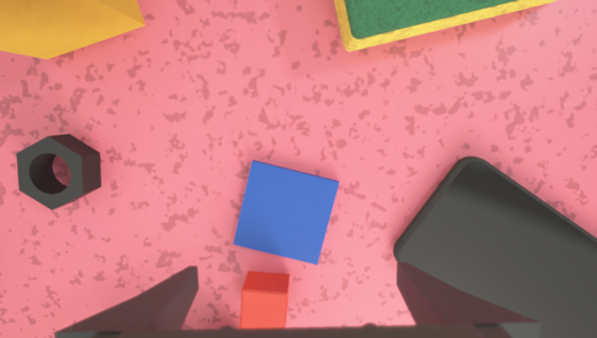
Query: How far must the end effector travel sideways and vertically to aim directly at the surface at <184, 205>, in centimetres?
Result: 6.1 left / 1.2 up
Query: Horizontal and vertical move so the jaws point at the tile seen at <285, 212>, in centimetres?
Result: 0.6 left / 1.0 up
Query: Say how far the tool tip is from the block seen at <264, 300>. (in centimetres) Number only.
Result: 4.8
Query: what move, relative to the hand itself, reaches the nut
(in centimetres)
Result: 13.0 left / 2.9 up / 5.3 forward
Query: How far is the tile seen at <285, 212> beyond where the jaws currently end, along the gripper axis, in centimetres? Number only.
Result: 5.2
Query: Measure the sideways offset of the phone from the jaws. (in centimetres)
Result: 10.8 right
Query: What tool-frame translation puts the tip on the surface at <479, 79>, in centimetres?
Result: 9.2 right / 7.8 up / 5.4 forward
Query: How far forward must the end effector still travel before its fingertips come level with the phone, in centimetres? Number only.
Result: 4.4
